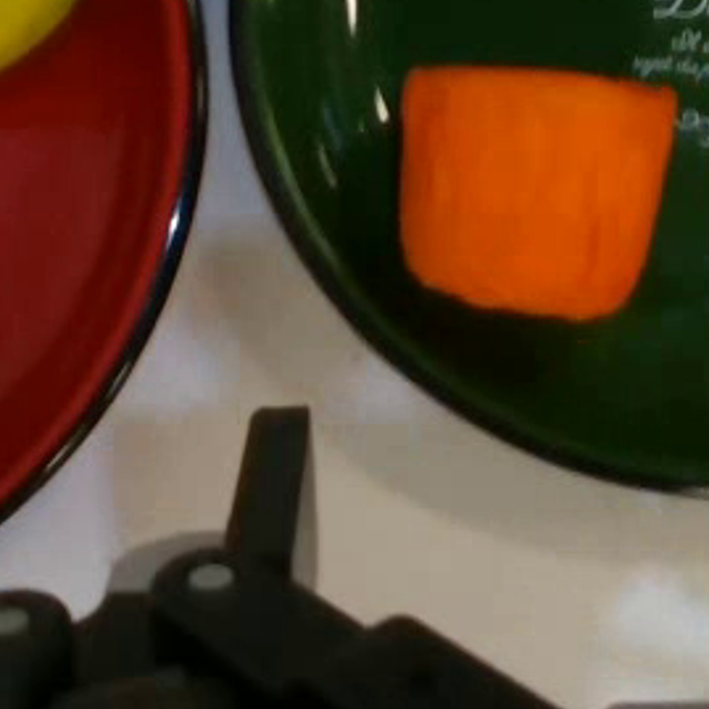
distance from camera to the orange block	0.33 m
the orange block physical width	0.05 m
